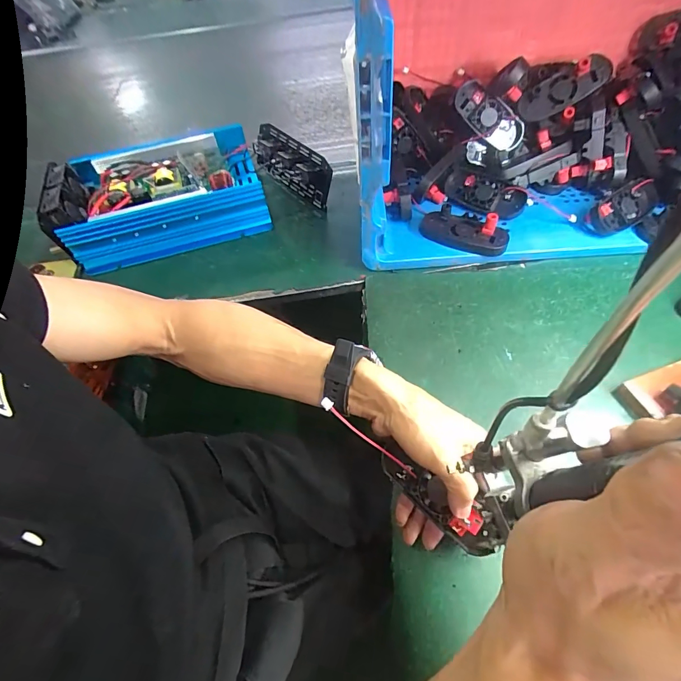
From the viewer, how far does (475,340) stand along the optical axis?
0.468 meters

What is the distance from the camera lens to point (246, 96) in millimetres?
1137

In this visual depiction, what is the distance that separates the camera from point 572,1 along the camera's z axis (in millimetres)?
517

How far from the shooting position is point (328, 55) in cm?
101.1

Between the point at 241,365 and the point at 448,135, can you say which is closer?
the point at 241,365

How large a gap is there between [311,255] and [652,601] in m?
0.516

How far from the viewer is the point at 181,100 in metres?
1.244

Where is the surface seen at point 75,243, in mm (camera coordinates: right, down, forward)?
(-374, -136, 544)

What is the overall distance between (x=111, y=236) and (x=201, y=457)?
0.344 meters

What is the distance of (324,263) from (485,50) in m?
0.441

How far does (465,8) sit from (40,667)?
83.0 centimetres

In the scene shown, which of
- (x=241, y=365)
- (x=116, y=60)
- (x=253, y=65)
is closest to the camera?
(x=241, y=365)

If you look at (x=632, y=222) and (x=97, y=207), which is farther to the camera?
(x=97, y=207)

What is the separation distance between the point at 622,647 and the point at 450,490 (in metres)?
0.196

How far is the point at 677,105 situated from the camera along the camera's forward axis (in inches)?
20.81

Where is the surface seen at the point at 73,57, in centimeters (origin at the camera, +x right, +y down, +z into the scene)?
(-84.8, -89.8, 122.5)

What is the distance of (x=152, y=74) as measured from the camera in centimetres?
124.4

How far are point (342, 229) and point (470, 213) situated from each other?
194 millimetres

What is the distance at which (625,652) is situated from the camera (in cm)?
11.3

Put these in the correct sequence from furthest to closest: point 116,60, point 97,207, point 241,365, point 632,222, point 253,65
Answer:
point 116,60, point 253,65, point 97,207, point 632,222, point 241,365

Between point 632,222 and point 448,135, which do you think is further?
point 448,135

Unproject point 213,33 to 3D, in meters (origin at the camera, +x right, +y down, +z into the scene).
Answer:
(-0.370, -0.896, 1.125)

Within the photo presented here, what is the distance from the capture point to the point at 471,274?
526 mm
